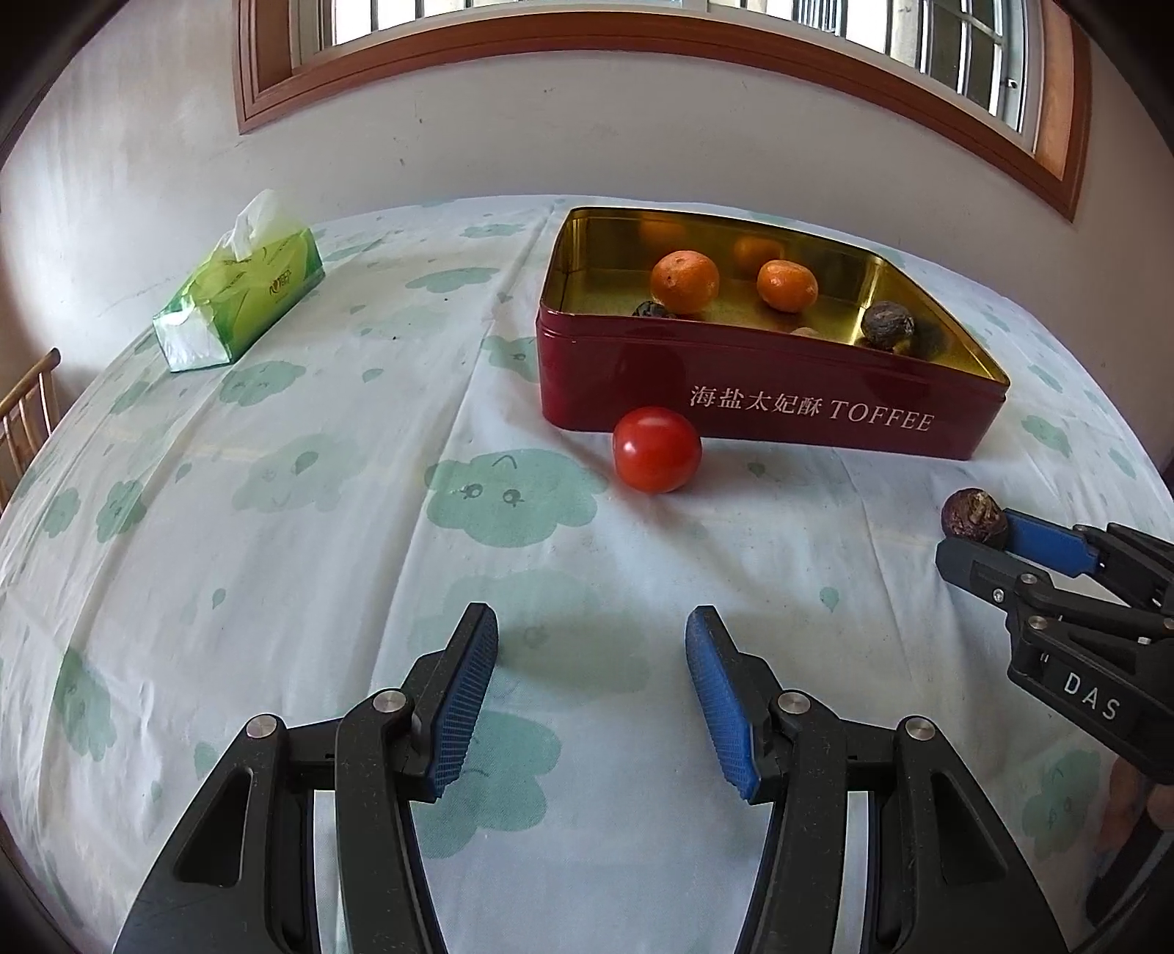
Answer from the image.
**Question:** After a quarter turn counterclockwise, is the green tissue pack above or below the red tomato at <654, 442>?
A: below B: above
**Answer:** A: below

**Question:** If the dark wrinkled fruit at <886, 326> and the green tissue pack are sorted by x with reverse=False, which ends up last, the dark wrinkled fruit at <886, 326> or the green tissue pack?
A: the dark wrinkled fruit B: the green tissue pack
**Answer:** A: the dark wrinkled fruit

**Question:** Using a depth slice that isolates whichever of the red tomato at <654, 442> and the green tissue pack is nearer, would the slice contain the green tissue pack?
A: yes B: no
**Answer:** B: no

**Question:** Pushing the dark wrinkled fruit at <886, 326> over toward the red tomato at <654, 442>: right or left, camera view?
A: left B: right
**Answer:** A: left

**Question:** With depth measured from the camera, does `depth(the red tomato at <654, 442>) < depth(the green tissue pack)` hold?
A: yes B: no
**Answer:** A: yes

